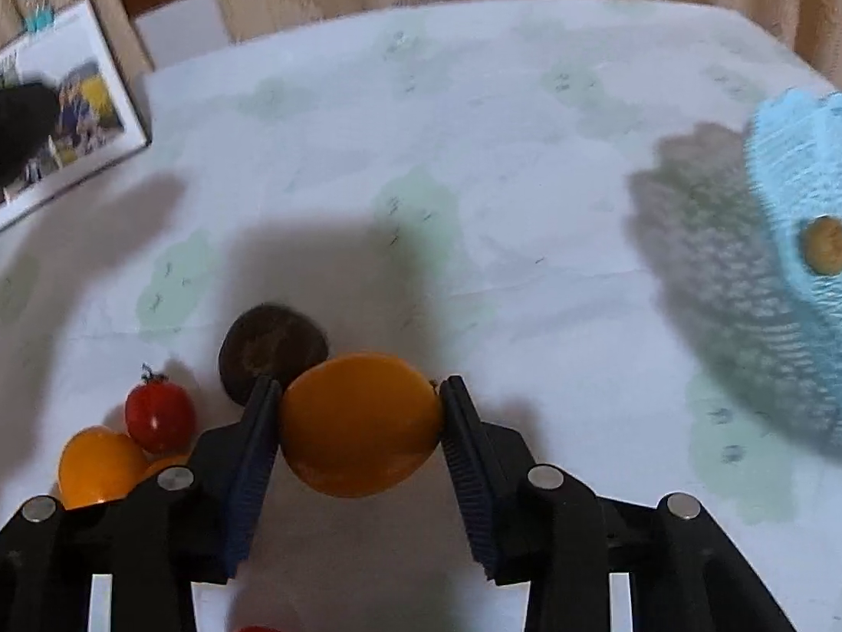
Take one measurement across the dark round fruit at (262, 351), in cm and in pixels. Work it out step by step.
Real span ≈ 4.1 cm
Endpoints: (221, 381), (310, 318)
Apparent span = √((310 − 221)² + (381 − 318)²) = 109 px
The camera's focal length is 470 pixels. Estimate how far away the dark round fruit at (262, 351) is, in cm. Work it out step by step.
Depth = focal length × real span ÷ apparent span = 470 × 4.1 ÷ 109 = 17.7 cm
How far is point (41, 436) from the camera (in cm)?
18.4
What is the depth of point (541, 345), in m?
0.161
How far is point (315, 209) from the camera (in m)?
0.244
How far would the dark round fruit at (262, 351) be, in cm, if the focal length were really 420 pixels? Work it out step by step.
Depth = focal length × real span ÷ apparent span = 420 × 4.1 ÷ 109 = 15.8 cm
